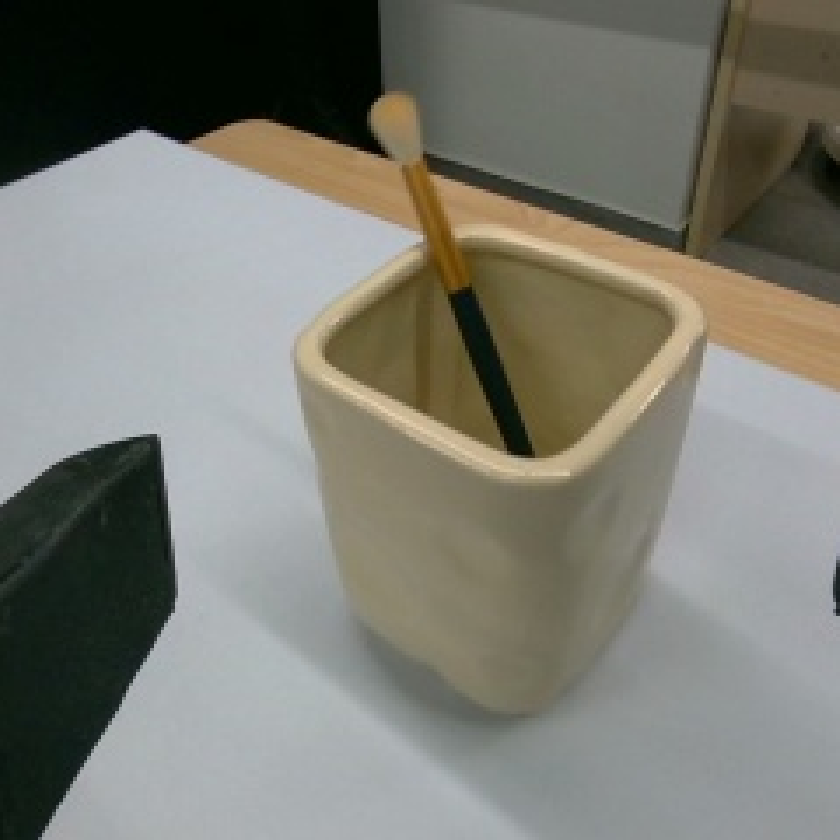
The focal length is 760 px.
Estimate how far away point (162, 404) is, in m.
0.330
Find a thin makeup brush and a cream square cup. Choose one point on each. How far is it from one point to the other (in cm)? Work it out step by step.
Thin makeup brush: at (393, 113), depth: about 19.7 cm
Cream square cup: at (495, 540), depth: about 15.8 cm
Offset across the image: about 10.7 cm
Depth offset = 19.7 - 15.8 = 3.9 cm
Distance = sqrt(offset across the image^2 + depth offset^2) = sqrt(10.7^2 + 3.9^2) = 11.4 cm
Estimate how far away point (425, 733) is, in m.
0.218
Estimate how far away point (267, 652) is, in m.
0.239
